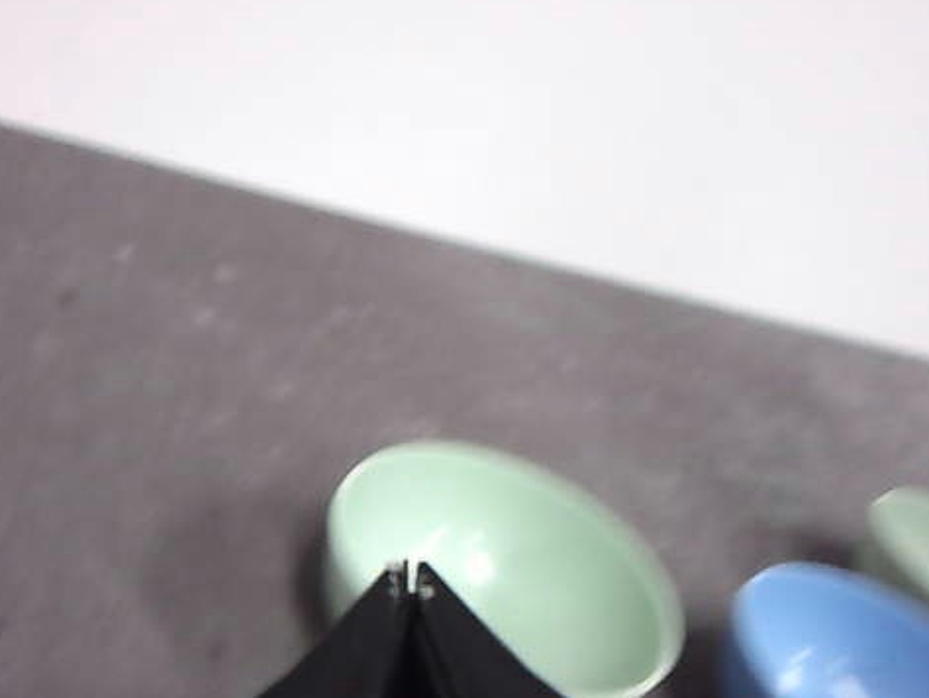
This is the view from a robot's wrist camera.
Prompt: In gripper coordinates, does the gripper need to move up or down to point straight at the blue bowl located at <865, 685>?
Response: down

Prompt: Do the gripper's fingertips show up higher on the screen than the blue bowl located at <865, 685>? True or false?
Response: true

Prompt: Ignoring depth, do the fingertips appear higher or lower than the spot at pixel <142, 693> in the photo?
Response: higher

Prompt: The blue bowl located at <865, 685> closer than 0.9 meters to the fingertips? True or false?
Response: true

